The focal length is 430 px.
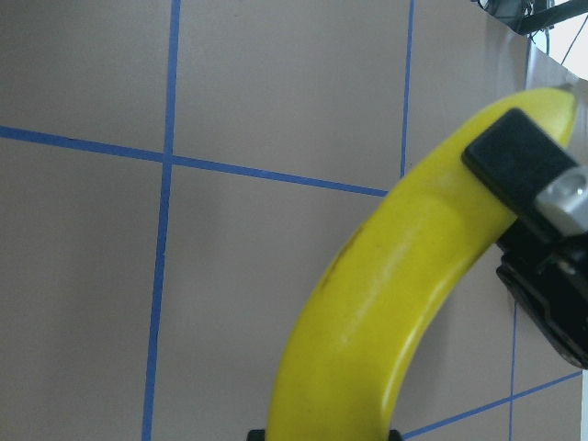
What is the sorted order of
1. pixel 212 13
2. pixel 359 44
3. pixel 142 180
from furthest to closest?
1. pixel 359 44
2. pixel 212 13
3. pixel 142 180

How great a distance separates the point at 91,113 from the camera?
418 millimetres

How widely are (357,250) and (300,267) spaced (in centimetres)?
43.4

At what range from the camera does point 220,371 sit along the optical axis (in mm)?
502

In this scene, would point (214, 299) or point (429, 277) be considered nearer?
point (429, 277)

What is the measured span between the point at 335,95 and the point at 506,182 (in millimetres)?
505

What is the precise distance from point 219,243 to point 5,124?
237 millimetres

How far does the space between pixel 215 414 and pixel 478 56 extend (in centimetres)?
78.9

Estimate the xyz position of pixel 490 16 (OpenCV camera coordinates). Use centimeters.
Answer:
(39.7, -41.7, 86.0)

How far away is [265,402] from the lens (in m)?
0.541

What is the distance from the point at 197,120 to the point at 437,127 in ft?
1.504

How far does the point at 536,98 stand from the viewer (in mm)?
157

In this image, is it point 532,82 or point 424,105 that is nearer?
point 424,105

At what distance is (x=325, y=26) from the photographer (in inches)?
23.59

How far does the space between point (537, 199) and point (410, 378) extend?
2.122 ft

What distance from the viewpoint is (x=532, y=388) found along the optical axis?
3.178 feet

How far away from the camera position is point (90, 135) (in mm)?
418

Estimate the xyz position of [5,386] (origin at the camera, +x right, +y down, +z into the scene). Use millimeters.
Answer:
(-256, 146, 376)

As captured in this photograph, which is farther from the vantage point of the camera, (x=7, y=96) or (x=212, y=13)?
(x=212, y=13)

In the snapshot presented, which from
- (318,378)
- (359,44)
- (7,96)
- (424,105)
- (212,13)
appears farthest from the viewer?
(424,105)

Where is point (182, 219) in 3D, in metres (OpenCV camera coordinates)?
(-0.124, -0.004, 0.474)

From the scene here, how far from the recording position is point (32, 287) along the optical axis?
38.9 centimetres

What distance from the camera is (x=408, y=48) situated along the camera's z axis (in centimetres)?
70.7
